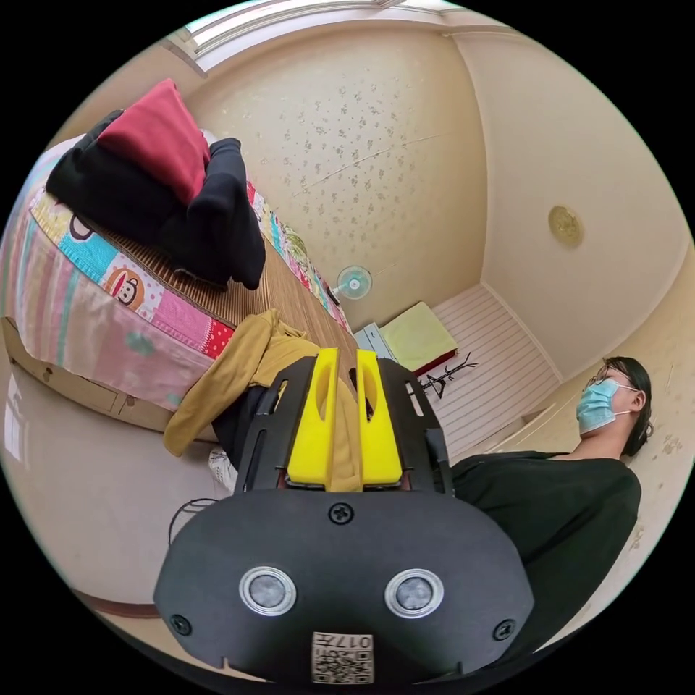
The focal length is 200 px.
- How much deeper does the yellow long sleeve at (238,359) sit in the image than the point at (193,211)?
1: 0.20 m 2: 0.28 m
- 1
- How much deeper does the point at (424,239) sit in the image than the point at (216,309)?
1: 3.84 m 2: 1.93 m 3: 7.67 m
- 2
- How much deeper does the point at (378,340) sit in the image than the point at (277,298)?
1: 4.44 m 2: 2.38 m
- 2
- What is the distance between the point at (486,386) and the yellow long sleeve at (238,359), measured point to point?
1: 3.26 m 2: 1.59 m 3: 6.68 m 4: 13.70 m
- 1
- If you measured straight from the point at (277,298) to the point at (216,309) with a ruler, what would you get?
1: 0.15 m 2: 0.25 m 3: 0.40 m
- 3
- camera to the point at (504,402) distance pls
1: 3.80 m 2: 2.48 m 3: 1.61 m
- 2
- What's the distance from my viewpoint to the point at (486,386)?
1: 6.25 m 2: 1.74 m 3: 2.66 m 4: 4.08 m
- 3
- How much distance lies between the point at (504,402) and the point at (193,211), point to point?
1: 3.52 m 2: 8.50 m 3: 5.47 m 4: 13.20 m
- 1
